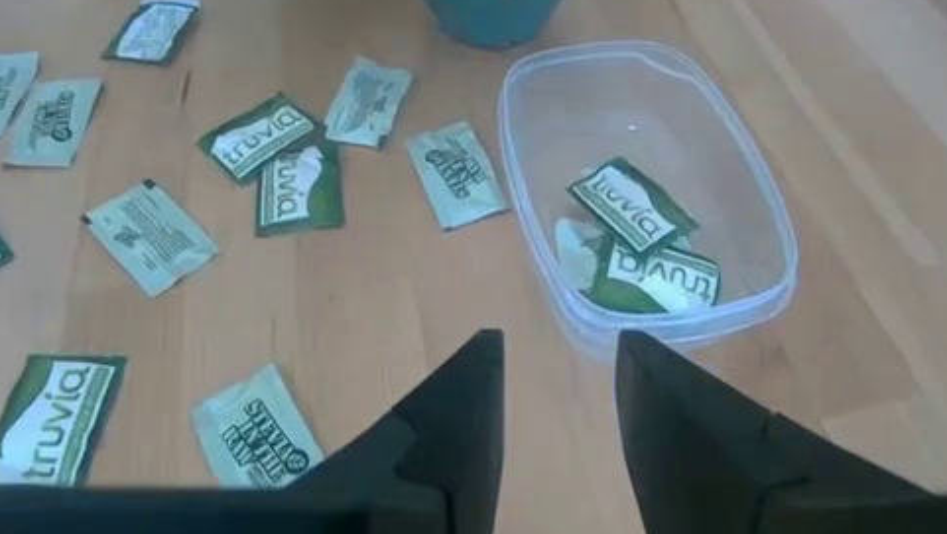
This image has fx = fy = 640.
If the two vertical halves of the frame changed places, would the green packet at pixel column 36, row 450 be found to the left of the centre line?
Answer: no
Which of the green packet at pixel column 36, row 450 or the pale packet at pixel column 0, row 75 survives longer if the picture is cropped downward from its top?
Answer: the green packet
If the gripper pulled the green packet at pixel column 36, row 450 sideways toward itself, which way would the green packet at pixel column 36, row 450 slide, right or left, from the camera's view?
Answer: right
